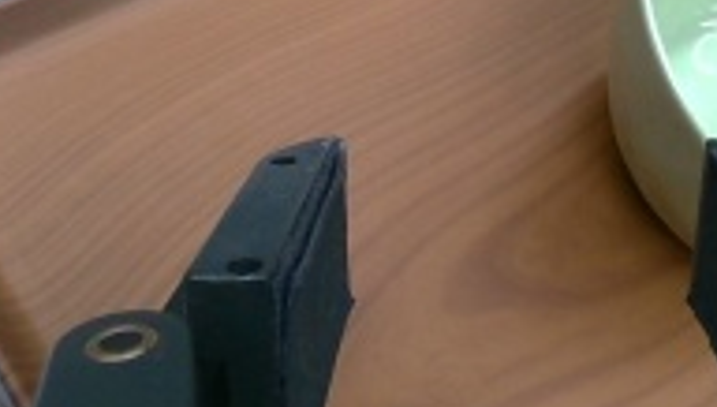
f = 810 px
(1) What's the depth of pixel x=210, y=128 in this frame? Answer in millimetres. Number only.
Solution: 203
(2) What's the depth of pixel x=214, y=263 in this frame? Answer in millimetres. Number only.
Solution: 77
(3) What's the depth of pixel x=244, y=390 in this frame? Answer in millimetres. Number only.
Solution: 77
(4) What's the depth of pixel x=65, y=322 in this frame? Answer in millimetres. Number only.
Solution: 183
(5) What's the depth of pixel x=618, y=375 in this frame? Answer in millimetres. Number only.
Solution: 191
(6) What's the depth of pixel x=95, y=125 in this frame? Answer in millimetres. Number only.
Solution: 200
